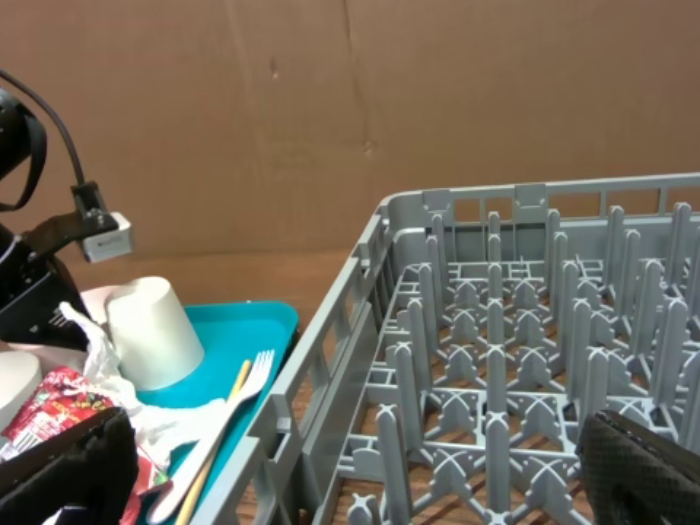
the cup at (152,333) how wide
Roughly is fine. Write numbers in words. Sixty-four millimetres
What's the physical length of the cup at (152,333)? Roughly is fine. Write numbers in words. Ninety-seven millimetres
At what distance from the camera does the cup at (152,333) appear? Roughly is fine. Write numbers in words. Four hundred six millimetres
